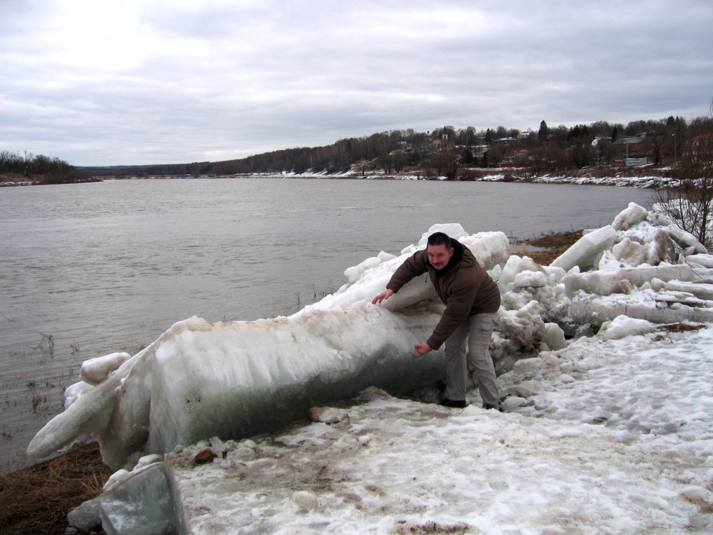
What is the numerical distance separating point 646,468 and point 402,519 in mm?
1705

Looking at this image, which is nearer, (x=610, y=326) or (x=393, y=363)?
(x=393, y=363)

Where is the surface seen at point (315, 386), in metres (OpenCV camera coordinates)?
(-0.35, 1.03, 4.74)

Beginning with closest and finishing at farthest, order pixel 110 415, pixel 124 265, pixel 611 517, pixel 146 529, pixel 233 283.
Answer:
pixel 611 517 → pixel 146 529 → pixel 110 415 → pixel 233 283 → pixel 124 265

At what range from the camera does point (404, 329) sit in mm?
5645

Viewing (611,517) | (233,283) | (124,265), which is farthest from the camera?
(124,265)

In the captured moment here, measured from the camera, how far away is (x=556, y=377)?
577cm

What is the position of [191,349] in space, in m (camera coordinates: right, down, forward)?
(-1.25, 0.62, 4.13)

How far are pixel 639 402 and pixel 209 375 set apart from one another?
3.72 m

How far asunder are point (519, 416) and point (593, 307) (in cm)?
338

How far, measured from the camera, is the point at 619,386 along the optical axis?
17.4ft

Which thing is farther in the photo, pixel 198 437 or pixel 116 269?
pixel 116 269

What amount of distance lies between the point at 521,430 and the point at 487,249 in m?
2.77

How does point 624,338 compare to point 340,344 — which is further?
point 624,338

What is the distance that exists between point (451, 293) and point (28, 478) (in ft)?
13.8

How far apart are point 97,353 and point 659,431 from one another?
8.91 m

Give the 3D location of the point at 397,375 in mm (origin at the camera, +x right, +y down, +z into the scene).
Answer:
(411, 1085, 5531)

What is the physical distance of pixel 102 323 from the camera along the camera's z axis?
39.4 feet

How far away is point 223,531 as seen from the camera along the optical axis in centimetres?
303

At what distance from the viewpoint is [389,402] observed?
5082 mm

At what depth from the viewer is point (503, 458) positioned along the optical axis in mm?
3762

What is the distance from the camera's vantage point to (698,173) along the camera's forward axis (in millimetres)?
13148

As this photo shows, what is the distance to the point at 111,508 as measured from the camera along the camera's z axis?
3.56 metres
